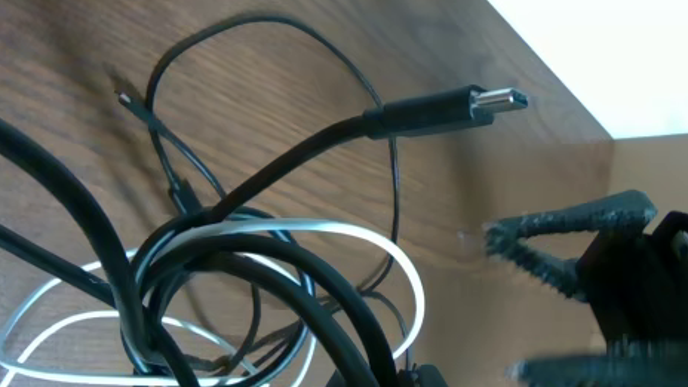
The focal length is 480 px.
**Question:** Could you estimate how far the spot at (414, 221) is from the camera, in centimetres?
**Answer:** 52.0 centimetres.

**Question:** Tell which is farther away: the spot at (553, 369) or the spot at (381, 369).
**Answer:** The spot at (553, 369).

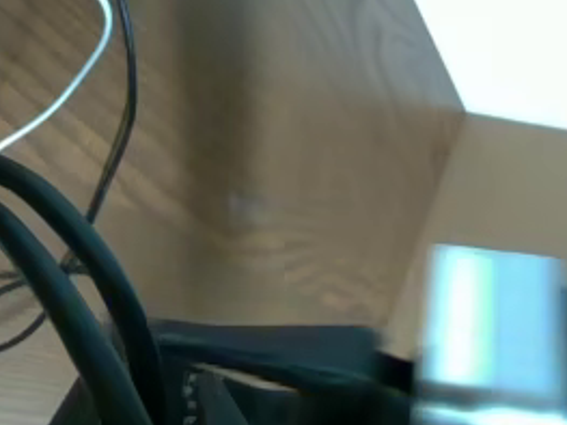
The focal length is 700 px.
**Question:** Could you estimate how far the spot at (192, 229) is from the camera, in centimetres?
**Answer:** 55.6 centimetres.

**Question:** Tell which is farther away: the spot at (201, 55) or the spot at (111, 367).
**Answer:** The spot at (201, 55).

